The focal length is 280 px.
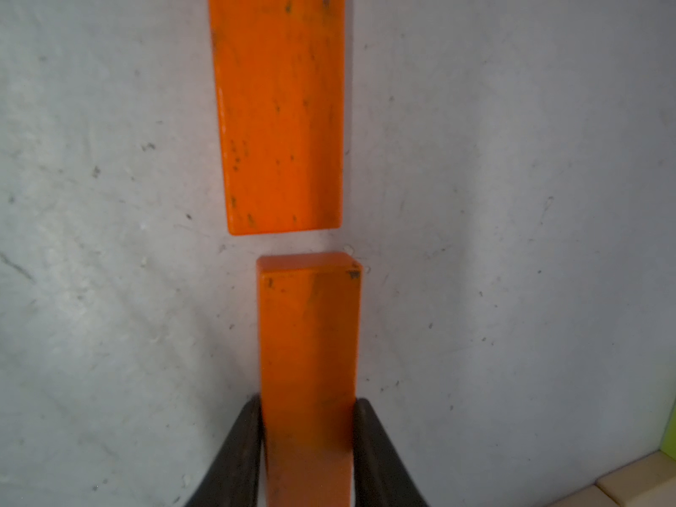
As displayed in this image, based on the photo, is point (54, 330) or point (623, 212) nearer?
point (54, 330)

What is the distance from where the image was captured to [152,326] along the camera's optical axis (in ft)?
0.243

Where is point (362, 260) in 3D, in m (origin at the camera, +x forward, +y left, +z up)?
(0.094, -0.007, -0.002)

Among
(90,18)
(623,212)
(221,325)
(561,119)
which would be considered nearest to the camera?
(90,18)

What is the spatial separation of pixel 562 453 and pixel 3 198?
0.253 metres

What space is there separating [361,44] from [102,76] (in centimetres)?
6.4

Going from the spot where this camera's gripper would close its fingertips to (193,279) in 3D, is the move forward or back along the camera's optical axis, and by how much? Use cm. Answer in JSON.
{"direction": "back", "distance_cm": 1.9}

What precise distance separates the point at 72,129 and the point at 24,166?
0.042ft

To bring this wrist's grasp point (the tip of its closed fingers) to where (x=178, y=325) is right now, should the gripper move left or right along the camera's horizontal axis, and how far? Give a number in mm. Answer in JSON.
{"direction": "left", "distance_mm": 35}

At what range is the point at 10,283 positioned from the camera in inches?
2.32

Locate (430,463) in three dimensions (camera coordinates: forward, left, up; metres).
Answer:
(0.132, -0.040, -0.087)

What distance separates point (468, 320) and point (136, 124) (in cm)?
12.5

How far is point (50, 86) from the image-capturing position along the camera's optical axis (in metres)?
0.054

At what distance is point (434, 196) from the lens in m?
0.098

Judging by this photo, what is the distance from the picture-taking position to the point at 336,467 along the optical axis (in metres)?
0.087

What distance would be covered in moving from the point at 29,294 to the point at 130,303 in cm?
2.2

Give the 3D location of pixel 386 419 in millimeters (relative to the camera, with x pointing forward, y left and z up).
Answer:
(116, -18, -61)

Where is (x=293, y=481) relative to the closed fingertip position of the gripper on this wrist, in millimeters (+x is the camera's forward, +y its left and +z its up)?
(-11, 3, -13)

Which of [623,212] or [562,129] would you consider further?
[623,212]

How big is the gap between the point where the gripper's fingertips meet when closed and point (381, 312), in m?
0.041

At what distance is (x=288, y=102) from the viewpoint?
2.46 inches

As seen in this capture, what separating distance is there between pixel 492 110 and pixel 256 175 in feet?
0.266

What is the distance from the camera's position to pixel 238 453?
6.8 cm

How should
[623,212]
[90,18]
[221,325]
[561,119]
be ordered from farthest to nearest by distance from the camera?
[623,212], [561,119], [221,325], [90,18]

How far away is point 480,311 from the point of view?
119mm

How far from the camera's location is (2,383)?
63 mm

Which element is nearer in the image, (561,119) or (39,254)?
(39,254)
